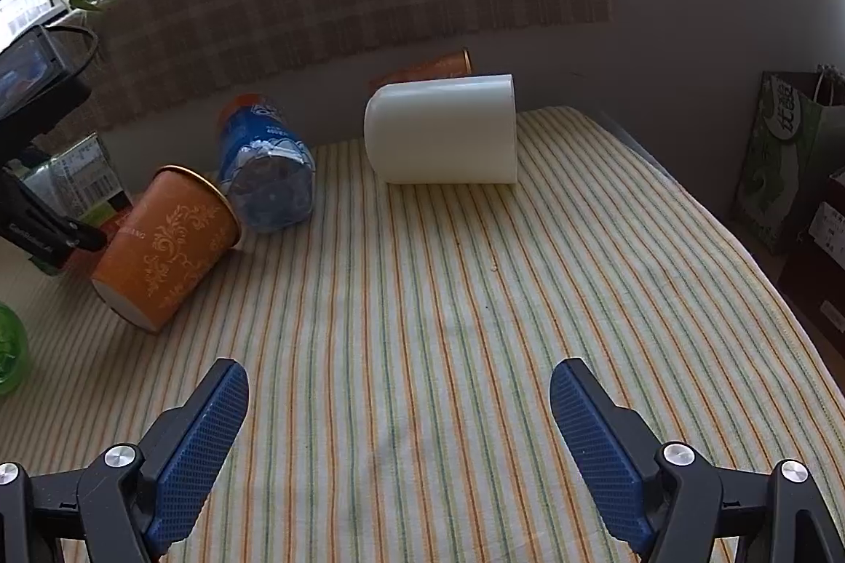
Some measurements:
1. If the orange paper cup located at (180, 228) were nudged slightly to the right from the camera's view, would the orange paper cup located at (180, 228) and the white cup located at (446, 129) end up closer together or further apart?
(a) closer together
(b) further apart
a
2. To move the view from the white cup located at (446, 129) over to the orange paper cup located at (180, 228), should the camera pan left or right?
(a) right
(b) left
b
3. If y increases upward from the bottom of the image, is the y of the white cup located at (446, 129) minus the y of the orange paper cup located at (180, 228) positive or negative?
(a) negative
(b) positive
b
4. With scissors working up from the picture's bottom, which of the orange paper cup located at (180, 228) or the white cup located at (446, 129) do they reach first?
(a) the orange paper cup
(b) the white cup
a
